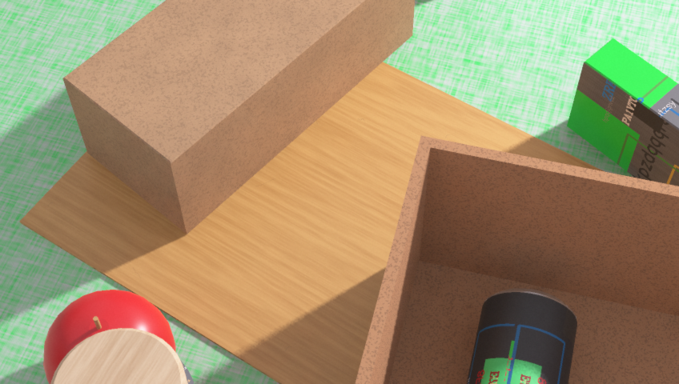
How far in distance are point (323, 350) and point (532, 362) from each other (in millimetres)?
128

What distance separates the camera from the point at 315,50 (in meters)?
0.690

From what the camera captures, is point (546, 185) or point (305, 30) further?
point (305, 30)

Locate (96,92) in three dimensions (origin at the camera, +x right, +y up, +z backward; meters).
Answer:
(-0.142, 0.058, -0.663)

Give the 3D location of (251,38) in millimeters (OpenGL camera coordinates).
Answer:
(-53, 93, -685)

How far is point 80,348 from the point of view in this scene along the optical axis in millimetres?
501

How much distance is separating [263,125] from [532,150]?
17.6 cm

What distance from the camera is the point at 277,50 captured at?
680mm

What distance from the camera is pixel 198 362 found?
2.148 ft

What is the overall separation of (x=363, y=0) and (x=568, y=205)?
194 millimetres

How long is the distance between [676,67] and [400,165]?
0.680 ft

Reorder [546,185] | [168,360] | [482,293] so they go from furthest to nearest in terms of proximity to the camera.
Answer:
[482,293] > [546,185] > [168,360]

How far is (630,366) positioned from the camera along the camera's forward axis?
0.645 m

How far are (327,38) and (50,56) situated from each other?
0.212 meters

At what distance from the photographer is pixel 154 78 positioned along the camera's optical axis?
0.668m

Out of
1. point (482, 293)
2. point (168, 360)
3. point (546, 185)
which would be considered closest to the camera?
point (168, 360)

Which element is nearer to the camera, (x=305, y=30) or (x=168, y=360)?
(x=168, y=360)

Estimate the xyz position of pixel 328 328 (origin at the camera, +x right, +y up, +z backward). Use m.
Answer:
(-0.006, -0.080, -0.663)

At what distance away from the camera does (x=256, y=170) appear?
0.722 m

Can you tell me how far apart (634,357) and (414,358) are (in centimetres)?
12.6

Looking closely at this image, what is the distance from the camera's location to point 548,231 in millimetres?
624

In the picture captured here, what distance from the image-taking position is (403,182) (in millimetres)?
720
